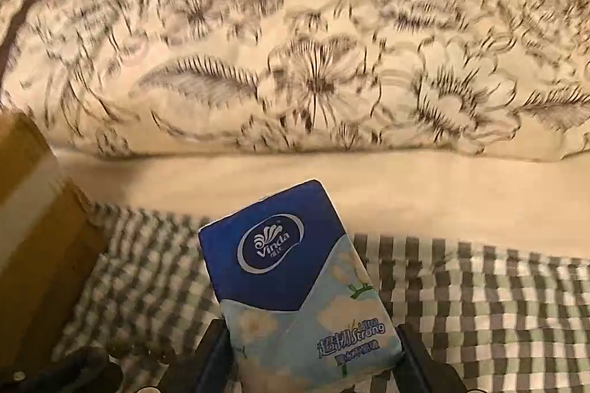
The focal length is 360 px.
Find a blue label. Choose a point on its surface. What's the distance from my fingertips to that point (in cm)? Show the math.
Where the fingertips would meet: at (316, 335), depth ≈ 12.9 cm
Blue label: at (270, 239), depth ≈ 12.3 cm
Ahead = object depth - fingertip depth = 12.3 - 12.9 = -0.6 cm
Right of the fingertips ≈ -1.6 cm
Down from the fingertips ≈ -3.6 cm
Total distance = √(ahead² + right² + down²) = √((-0.6)² + (-1.6)² + (-3.6)²) = 4.0 cm
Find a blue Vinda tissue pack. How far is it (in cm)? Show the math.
Location: (305, 314)
Edge pixels: (228, 327), (364, 268)
Span in the image = √((364 - 228)² + (327 - 268)²) = 148 px
Actual span ≈ 4.8 cm
Distance = focal length · actual span / span in the image = 360 · 4.8 / 148 = 11.7 cm
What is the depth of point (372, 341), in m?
0.103
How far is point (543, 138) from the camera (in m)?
0.273
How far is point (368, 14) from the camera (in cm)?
26.7
